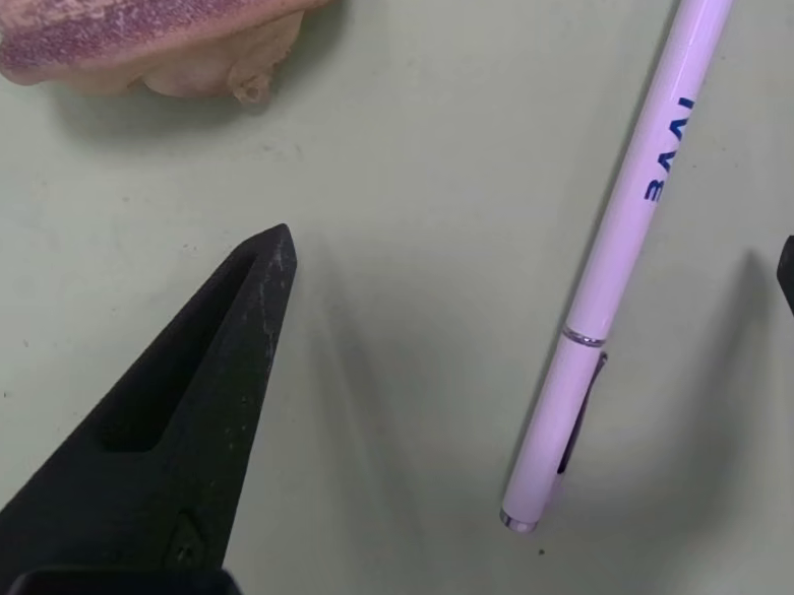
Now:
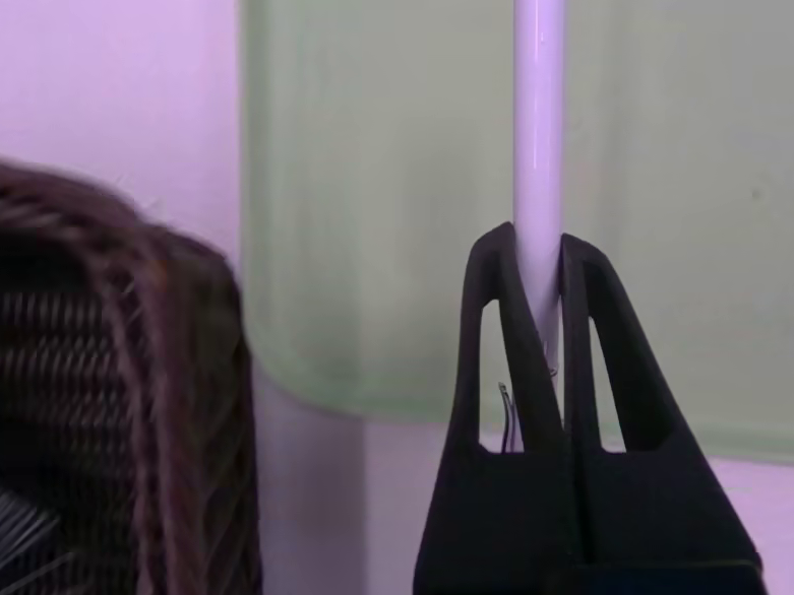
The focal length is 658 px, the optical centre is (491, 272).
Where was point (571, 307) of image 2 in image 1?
on the gripper
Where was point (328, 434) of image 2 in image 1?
out of view
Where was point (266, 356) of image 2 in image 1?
out of view
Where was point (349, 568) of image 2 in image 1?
out of view
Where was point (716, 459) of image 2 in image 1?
out of view
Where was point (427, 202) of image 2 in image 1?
out of view
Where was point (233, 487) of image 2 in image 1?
out of view
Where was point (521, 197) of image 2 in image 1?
moved
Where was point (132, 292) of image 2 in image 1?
out of view
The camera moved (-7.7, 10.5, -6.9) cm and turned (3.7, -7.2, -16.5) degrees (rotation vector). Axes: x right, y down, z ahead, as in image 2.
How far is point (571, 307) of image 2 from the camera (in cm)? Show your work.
Same point in image 1: it moves with the camera, so can't triangulate
Depth ≈ 10.8 cm
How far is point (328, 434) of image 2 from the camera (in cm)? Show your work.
Same point in image 1: out of view, so can't triangulate
Depth ≈ 26.6 cm
